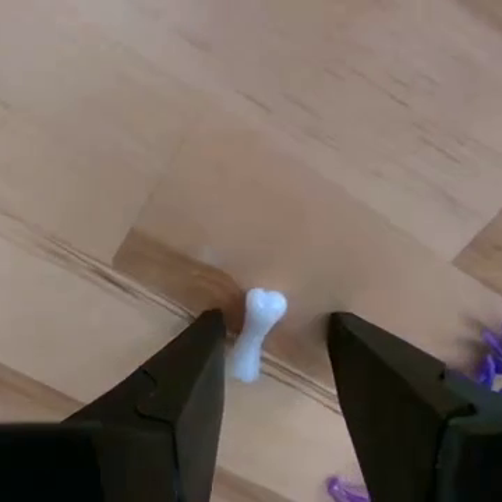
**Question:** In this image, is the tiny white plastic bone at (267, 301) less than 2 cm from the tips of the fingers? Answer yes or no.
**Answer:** yes

